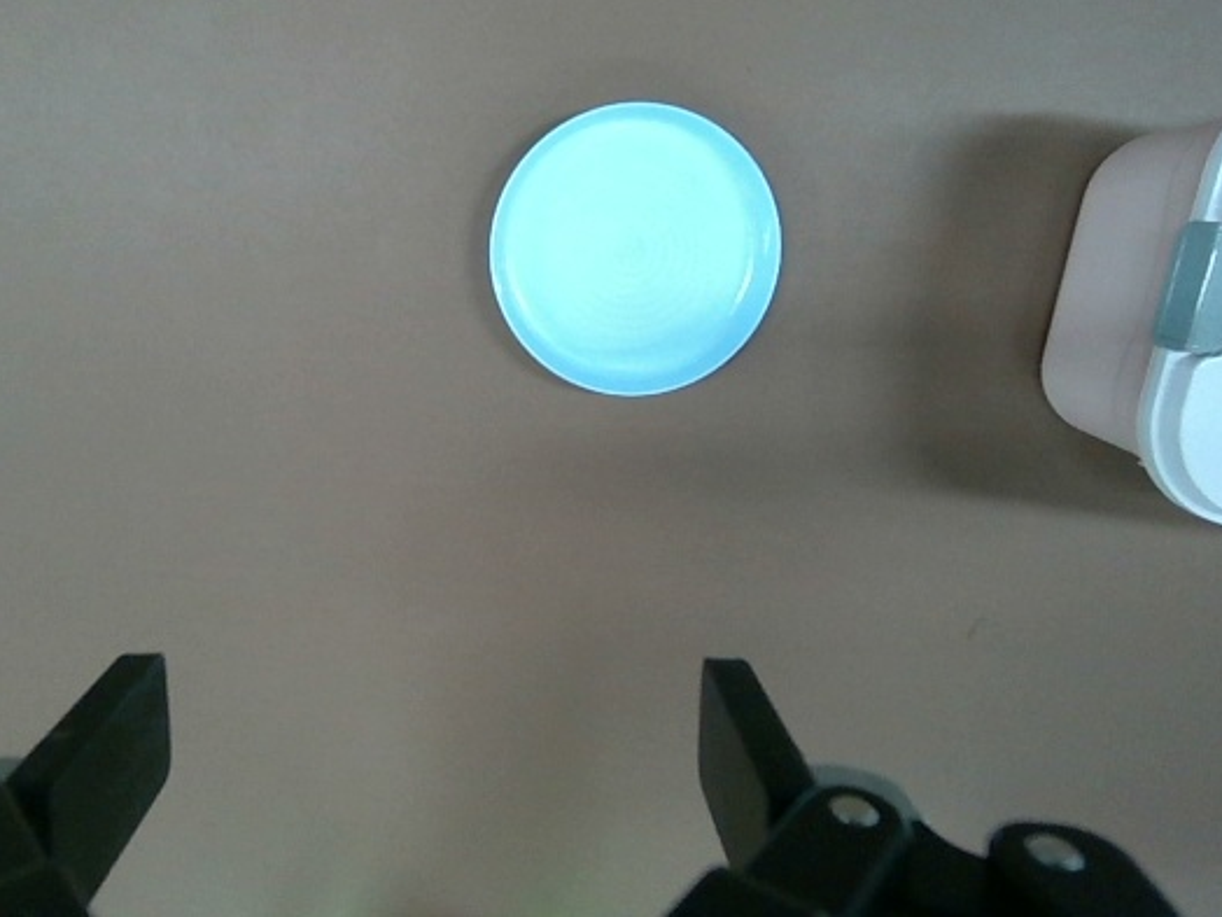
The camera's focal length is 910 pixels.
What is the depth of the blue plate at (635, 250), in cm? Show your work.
True span ≈ 18.4 cm
Edges: (635, 103), (635, 395)
Apparent span = 395 - 103 = 292 px
Depth = focal length * true span / apparent span = 910 * 18.4 / 292 = 57.3 cm
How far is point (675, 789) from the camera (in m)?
0.656
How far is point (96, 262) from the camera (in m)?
0.586
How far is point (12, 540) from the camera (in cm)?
61.6
